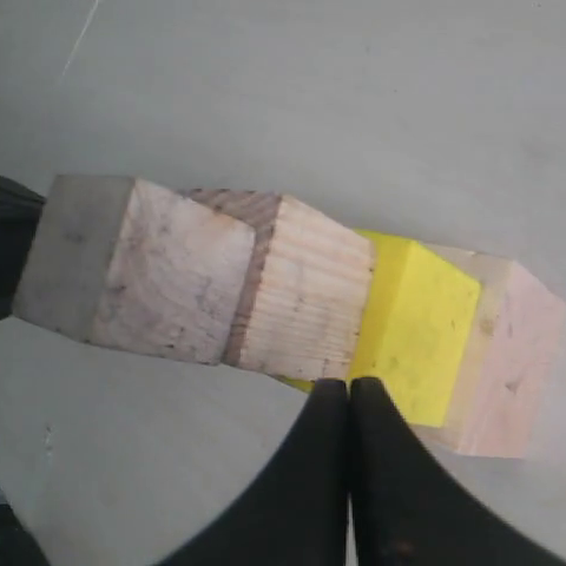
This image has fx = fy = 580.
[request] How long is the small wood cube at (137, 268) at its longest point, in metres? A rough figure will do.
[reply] 0.05 m.
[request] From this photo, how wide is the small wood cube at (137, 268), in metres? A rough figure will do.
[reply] 0.04 m.
